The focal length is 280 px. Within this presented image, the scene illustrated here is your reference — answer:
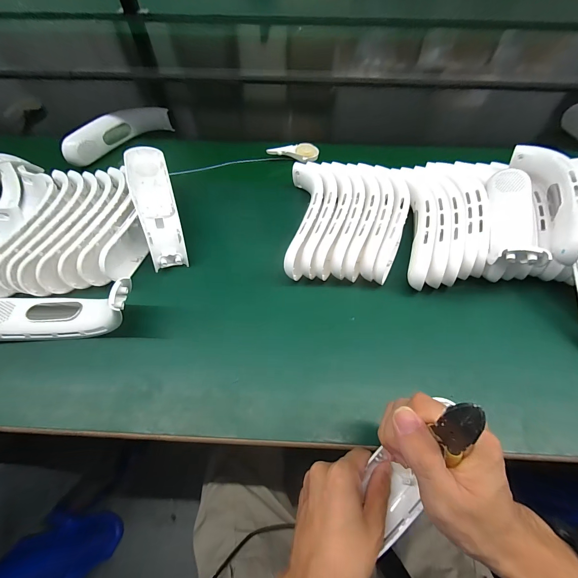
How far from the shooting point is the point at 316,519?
0.717 ft

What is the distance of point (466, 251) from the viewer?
1.100ft

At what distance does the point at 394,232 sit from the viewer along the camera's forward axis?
35.5 centimetres

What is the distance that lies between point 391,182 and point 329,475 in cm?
36.8

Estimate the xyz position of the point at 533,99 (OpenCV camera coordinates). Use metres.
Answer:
(1.556, -1.204, 1.788)

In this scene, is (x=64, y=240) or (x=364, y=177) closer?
(x=64, y=240)

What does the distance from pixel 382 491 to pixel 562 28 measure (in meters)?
2.087

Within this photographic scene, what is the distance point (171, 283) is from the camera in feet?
1.214

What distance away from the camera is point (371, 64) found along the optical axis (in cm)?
154.1

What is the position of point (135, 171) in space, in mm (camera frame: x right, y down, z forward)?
(-220, -169, 402)

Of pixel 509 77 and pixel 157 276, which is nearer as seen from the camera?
pixel 157 276

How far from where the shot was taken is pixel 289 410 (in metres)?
0.291

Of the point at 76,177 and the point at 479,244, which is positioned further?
the point at 76,177

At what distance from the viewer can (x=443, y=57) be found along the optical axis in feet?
4.876

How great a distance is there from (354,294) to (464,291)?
14.1cm

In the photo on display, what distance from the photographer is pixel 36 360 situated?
0.316 meters

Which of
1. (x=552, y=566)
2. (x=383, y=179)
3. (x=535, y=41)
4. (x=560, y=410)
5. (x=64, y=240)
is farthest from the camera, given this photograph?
(x=535, y=41)

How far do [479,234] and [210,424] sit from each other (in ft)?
1.255

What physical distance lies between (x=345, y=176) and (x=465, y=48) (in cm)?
169.9

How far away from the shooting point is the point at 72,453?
0.492 metres

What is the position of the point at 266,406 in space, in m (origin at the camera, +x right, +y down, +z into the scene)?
(-0.023, 0.122, 0.292)

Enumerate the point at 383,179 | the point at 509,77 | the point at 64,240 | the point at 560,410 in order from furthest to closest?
the point at 509,77
the point at 383,179
the point at 64,240
the point at 560,410

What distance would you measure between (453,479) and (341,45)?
2.174 metres
